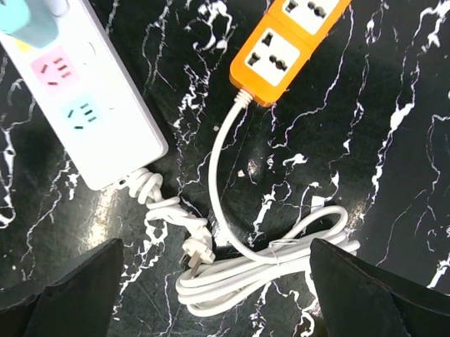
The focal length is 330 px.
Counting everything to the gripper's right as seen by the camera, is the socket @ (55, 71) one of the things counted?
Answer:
No
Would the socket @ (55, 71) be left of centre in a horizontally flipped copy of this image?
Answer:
No
